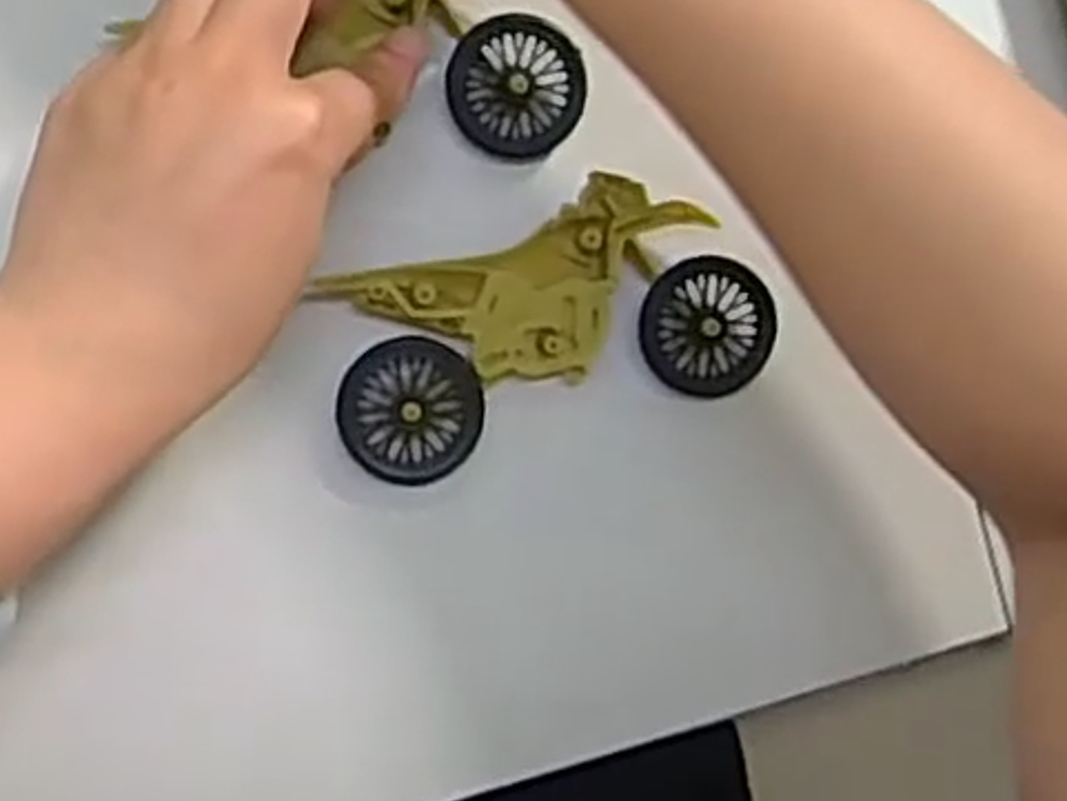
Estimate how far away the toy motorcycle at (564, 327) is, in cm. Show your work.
Opposite edges: (334, 419), (768, 289)
Real size ≈ 12.3 cm
Size in the image = √((768 − 334)² + (419 − 289)²) = 453 px
Focal length ≈ 1460 px
Distance = focal length × real size ÷ size in the image = 1460 × 12.3 ÷ 453 = 39.6 cm
